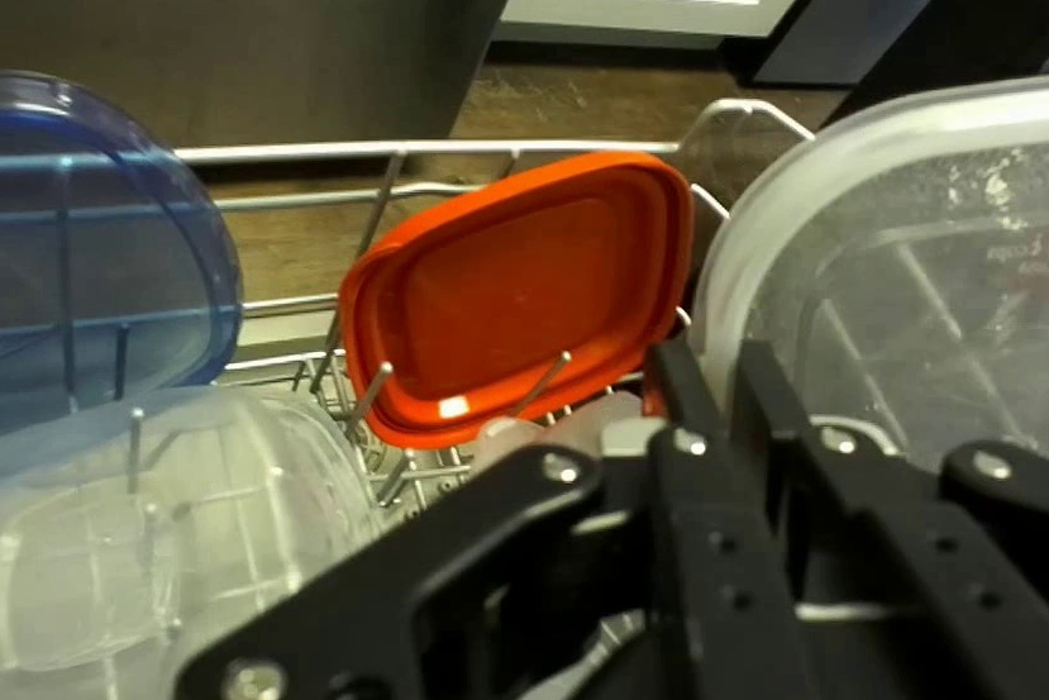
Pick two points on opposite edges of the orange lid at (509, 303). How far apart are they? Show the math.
Physical span: about 16.5 cm
Opposite edges: (346, 367), (691, 233)
Span in pixels = sqrt((691 - 346)^2 + (367 - 233)^2) = 370 px
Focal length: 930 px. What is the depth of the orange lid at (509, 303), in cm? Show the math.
Depth = focal length * physical span / span in pixels = 930 * 16.5 / 370 = 41.5 cm
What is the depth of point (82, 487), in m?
0.33
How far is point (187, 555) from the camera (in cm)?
31.6
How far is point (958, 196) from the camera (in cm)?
17.0
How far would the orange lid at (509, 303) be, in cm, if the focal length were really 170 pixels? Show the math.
Depth = focal length * physical span / span in pixels = 170 * 16.5 / 370 = 7.6 cm
